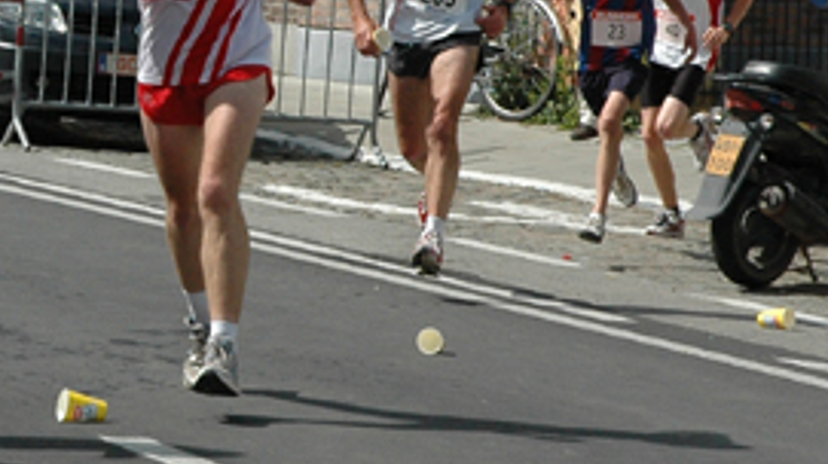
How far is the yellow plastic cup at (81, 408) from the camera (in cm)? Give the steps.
Edges: (55, 405), (108, 405)
True span ≈ 15.6 cm
Apparent span = 108 − 55 = 53 px
Focal length ≈ 4340 px
Distance = focal length × true span / apparent span = 4340 × 15.6 / 53 = 1277.4 cm
